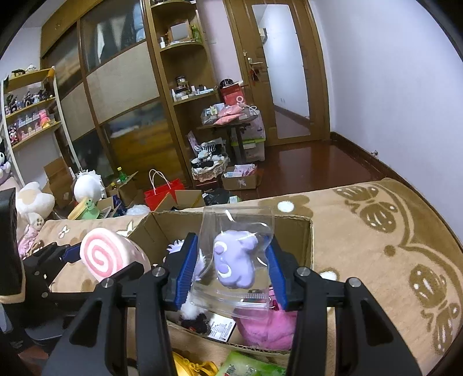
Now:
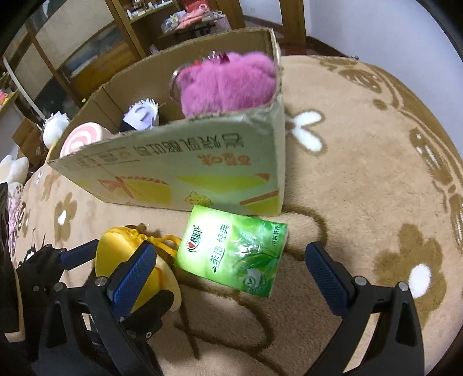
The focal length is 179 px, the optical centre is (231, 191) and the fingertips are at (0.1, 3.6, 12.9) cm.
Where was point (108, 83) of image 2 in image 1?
[158, 213]
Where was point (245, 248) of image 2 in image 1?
out of view
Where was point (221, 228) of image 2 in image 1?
[249, 369]
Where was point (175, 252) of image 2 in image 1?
[213, 373]
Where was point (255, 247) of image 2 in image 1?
out of view
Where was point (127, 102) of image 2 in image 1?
[173, 234]
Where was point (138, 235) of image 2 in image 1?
[189, 363]
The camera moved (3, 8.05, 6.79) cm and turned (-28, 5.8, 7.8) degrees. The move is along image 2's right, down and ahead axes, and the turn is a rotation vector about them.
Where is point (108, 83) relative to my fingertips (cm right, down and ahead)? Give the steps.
Match in image 1: (158, 213)
Lens distortion: too large to triangulate
Estimated depth: about 17.5 cm
Right of the camera: about -17.6 cm
Down from the camera: about -15.5 cm
Offset = (right, down, depth) - fingertips = (-17.6, -15.5, 17.5) - (0.1, 3.6, 12.9) = (-17.7, -19.1, 4.6) cm
Would the fingertips close on that exact spot? no
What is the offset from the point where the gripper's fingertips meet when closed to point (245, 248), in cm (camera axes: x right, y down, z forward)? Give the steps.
Match in image 1: out of view, so can't triangulate
Estimated depth: about 11.2 cm
Right of the camera: about 1.0 cm
Down from the camera: about 3.7 cm
Offset = (right, down, depth) - fingertips = (1.0, 3.7, 11.2) - (0.1, 3.6, 12.9) = (0.9, 0.1, -1.7) cm
Would the fingertips close on that exact spot? yes
